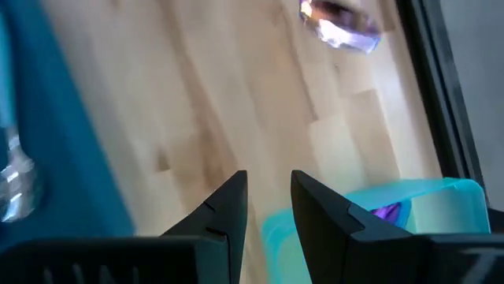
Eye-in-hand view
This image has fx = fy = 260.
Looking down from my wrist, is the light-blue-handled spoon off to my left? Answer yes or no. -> Yes.
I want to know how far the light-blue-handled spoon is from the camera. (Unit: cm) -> 18.9
